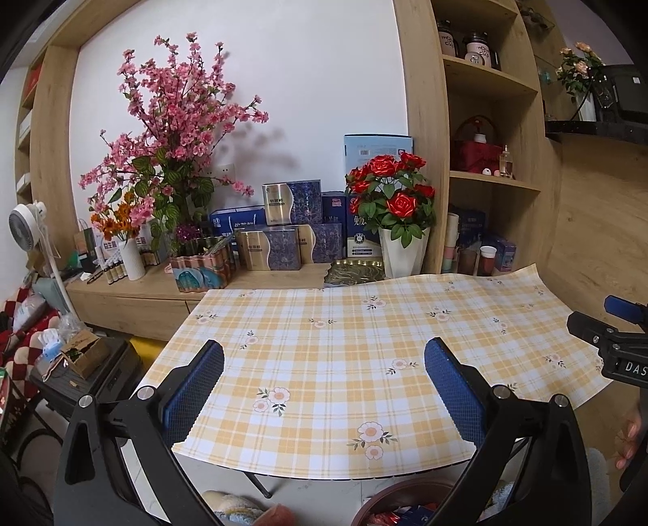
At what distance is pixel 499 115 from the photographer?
708 mm

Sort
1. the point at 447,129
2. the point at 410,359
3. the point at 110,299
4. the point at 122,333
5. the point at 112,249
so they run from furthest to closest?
1. the point at 112,249
2. the point at 122,333
3. the point at 110,299
4. the point at 447,129
5. the point at 410,359

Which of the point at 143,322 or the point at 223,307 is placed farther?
the point at 143,322

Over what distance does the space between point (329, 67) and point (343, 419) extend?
118.7cm

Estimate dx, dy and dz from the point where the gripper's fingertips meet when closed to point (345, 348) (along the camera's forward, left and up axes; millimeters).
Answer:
(383, -50, -134)

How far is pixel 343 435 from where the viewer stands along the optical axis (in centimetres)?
32.4

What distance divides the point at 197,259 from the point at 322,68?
923mm

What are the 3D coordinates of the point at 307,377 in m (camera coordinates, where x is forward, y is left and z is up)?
(0.443, 0.029, -0.206)

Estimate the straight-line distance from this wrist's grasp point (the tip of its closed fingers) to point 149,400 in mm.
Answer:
92

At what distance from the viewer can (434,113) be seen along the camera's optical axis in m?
0.60

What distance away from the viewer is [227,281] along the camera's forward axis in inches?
34.38

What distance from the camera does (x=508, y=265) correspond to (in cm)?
81.9

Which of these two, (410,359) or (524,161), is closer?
(410,359)

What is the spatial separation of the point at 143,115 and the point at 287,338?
3.249ft

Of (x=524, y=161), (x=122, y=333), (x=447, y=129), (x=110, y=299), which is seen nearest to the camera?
(x=447, y=129)

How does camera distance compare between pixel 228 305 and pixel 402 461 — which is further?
pixel 228 305

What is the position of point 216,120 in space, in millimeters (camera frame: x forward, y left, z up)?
(681, 359, 504)

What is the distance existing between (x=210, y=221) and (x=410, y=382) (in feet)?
3.23

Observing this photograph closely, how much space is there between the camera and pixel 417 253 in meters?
0.76

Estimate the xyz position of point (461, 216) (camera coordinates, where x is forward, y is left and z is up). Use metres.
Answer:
(0.916, -0.585, 0.220)

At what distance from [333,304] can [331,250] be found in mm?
345

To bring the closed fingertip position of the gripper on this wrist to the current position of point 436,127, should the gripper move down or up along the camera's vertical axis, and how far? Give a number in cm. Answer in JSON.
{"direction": "up", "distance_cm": 46.7}

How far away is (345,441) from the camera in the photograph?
31.4 centimetres

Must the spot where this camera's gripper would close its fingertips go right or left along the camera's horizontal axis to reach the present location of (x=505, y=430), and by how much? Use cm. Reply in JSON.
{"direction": "right", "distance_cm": 5.4}

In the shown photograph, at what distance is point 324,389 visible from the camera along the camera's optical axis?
1.359 feet

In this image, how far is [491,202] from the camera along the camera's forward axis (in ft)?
3.08

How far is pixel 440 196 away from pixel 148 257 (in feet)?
4.41
